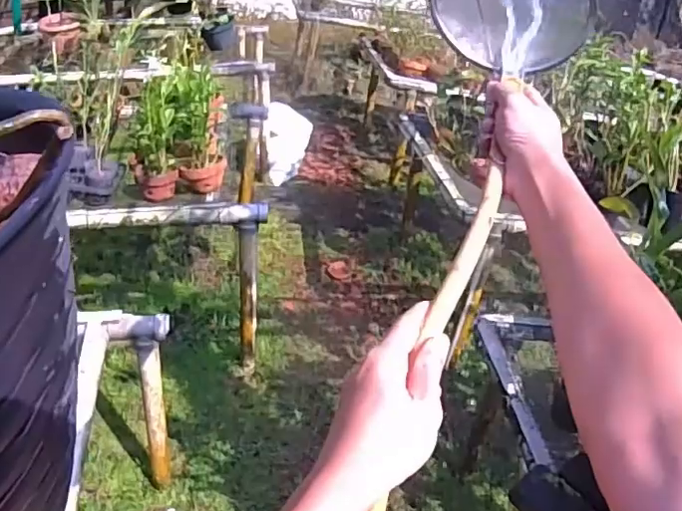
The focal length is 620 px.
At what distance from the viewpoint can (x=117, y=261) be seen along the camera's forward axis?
2404 mm

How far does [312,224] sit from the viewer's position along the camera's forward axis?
9.085 feet

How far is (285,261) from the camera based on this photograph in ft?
8.356

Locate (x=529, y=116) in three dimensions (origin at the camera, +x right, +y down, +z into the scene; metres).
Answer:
(0.163, -0.125, 0.511)

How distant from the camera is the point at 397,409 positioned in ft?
1.212

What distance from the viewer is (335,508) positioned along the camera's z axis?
1.098 ft

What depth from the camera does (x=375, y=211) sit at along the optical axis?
292.1 cm

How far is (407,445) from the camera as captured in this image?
365 mm

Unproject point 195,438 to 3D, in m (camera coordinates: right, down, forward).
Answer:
(-0.449, 0.555, 1.791)

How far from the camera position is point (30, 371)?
0.175 metres

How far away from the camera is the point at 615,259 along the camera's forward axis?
1.333 ft
